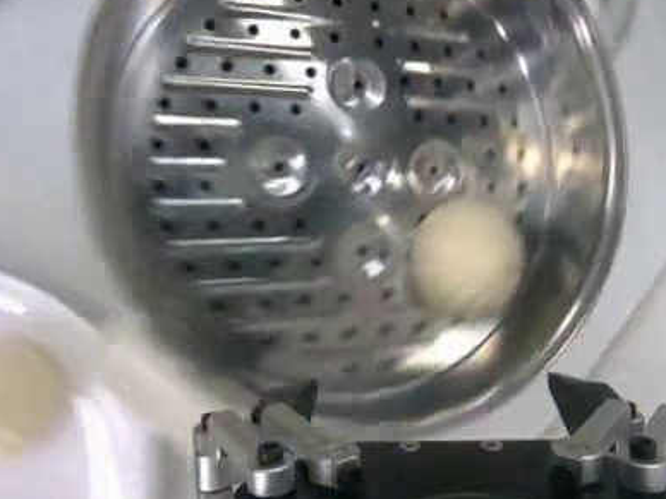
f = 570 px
I want to know how far point [407, 66] is from the camera. Use inches. Leave out the unit. 14.4
How far is point [91, 105] located from point [407, 66]? Use inches. Leave out the unit. 7.6
What's the distance to point [31, 318] from the camera position? Use inches. Leave out the unit. 17.0
Tell me: point [2, 360] or point [299, 112], which is nearer the camera? point [299, 112]
How far does the camera sit from point [91, 105]? Use inches. Leave out the unit. 10.3
Can you tell if point [395, 146] is more than 9 in away from the camera? Write 1 for yes and 0 for no. 1
How far is point [2, 360] located from point [299, 112]? Use inches. Leave out the unit. 11.1
Now find how far point [395, 146] is from point [460, 144]. Use inches. Leave out the unit. 1.8
